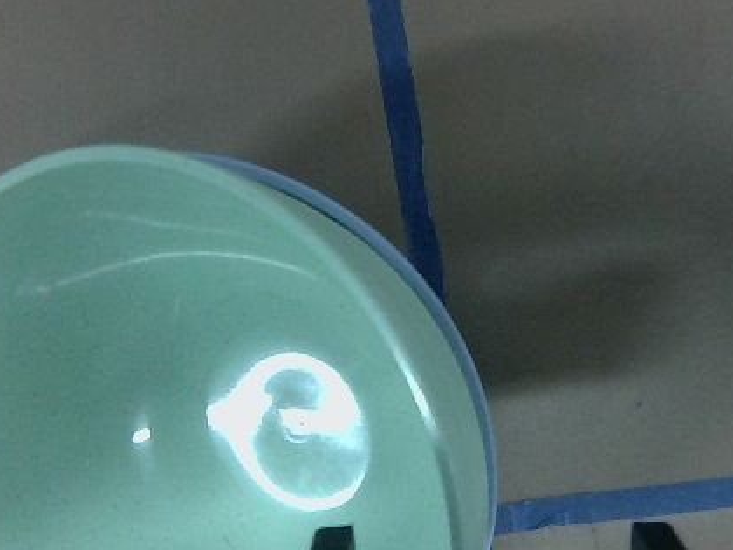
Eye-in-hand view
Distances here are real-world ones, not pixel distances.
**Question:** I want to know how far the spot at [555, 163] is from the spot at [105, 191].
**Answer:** About 5.0 inches apart.

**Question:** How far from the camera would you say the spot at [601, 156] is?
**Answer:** Estimated at 9.4 inches.

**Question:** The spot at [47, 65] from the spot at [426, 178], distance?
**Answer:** Close to 4.8 inches.

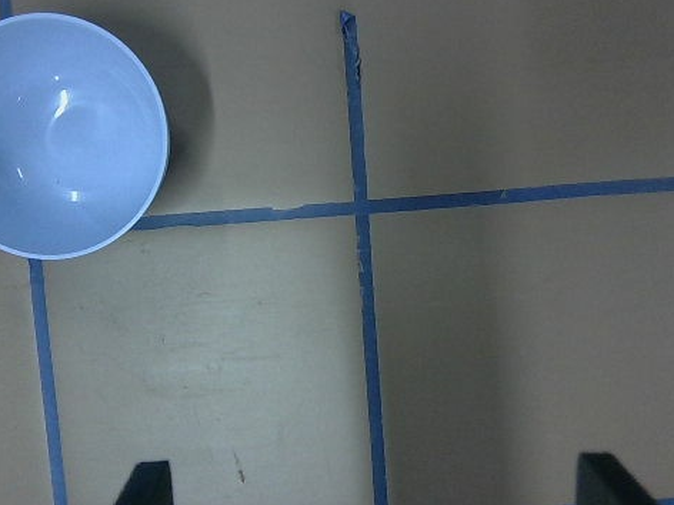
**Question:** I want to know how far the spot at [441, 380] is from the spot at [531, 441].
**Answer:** About 3.2 inches apart.

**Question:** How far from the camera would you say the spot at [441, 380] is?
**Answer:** Estimated at 19.3 inches.

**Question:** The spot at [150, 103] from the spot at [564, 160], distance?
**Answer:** Close to 11.3 inches.

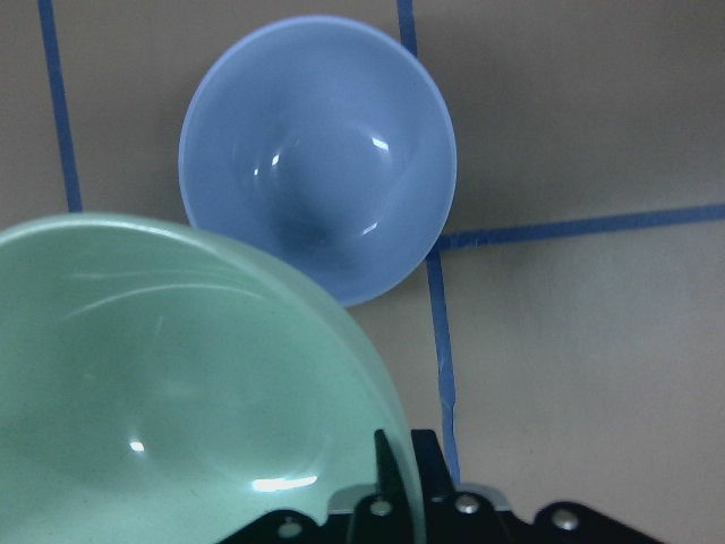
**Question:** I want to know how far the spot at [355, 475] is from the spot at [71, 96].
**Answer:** About 12.8 inches apart.

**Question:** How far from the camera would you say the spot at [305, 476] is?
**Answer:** Estimated at 7.0 inches.

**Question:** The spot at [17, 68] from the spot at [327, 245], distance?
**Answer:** Close to 9.6 inches.

